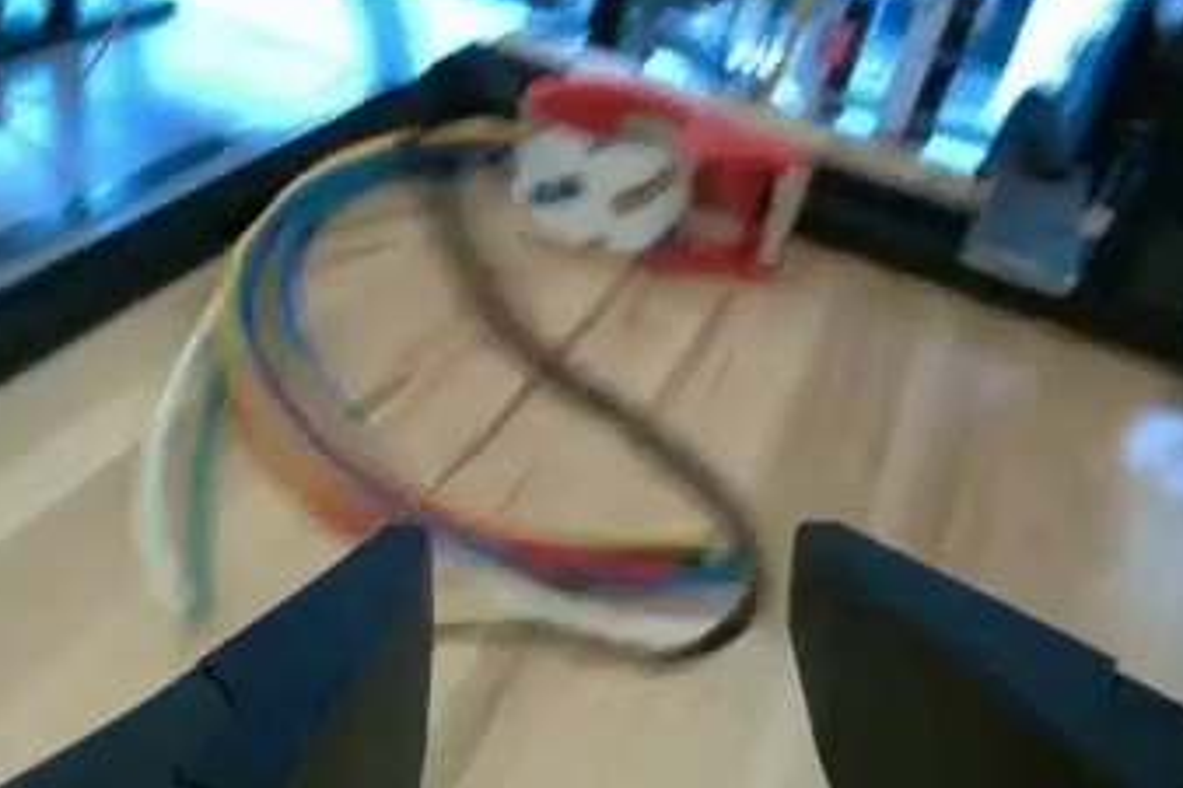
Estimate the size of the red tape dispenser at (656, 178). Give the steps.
Physical size ≈ 12.6 cm
Edge pixels: (526, 136), (792, 222)
Size in pixels = √((792 − 526)² + (222 − 136)²) = 280 px
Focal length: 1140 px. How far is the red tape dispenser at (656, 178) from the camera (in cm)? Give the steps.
Distance = focal length × physical size / size in pixels = 1140 × 12.6 / 280 = 51.3 cm
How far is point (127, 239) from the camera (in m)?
0.429
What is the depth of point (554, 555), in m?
0.337
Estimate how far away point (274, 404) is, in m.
0.377
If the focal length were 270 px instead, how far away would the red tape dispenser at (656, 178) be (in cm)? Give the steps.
Distance = focal length × physical size / size in pixels = 270 × 12.6 / 280 = 12.2 cm
